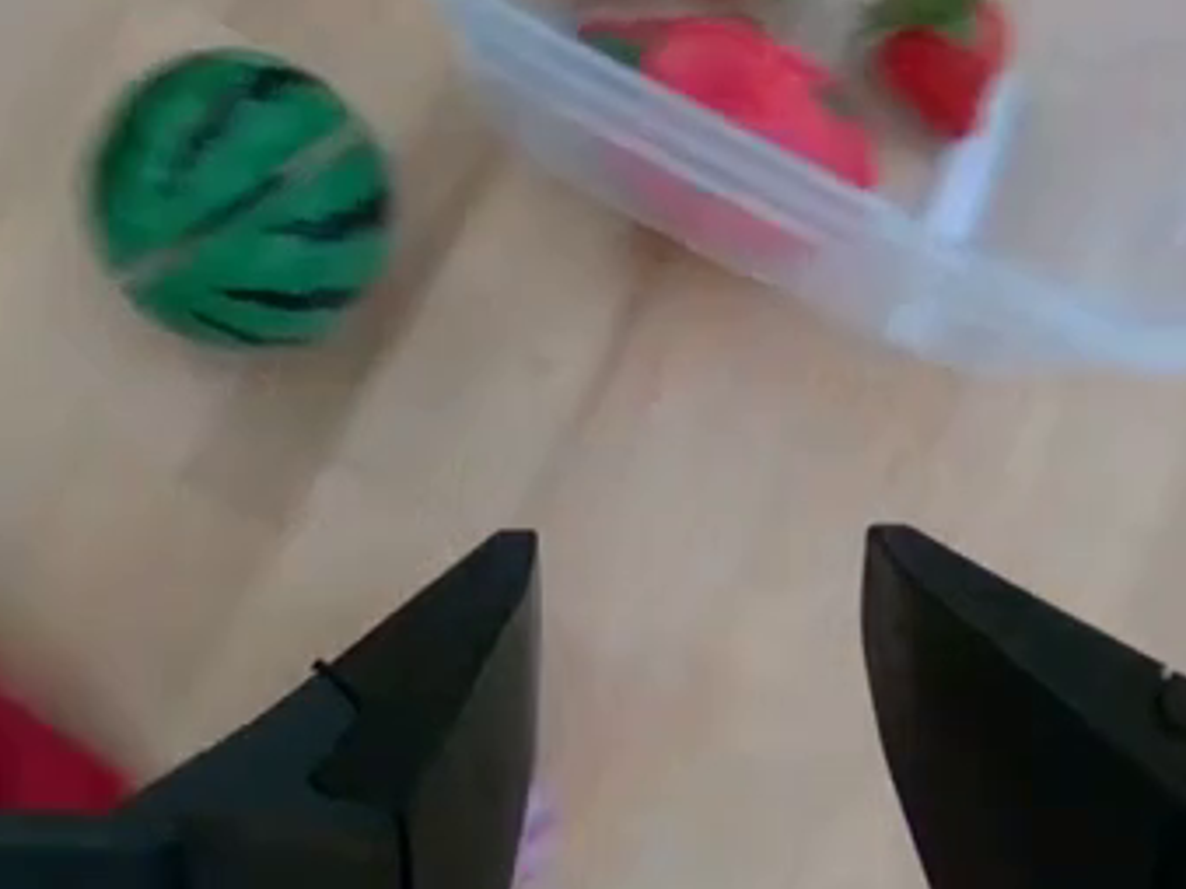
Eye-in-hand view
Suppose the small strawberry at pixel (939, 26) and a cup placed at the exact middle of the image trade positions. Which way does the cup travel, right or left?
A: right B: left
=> A
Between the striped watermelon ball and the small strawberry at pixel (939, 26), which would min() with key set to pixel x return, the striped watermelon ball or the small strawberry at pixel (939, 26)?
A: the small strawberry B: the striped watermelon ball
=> B
